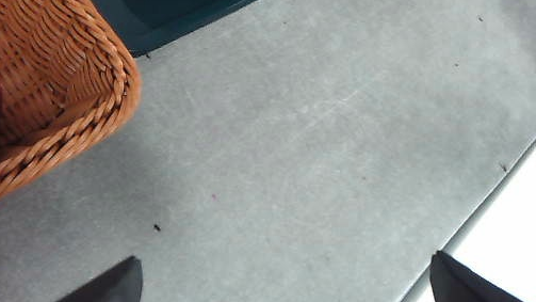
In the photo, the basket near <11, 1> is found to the left of the gripper.
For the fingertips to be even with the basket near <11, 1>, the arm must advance 19.8 centimetres.
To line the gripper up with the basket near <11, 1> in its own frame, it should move 16.7 centimetres left and 5.3 centimetres up.
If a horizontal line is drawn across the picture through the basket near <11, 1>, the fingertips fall below it.
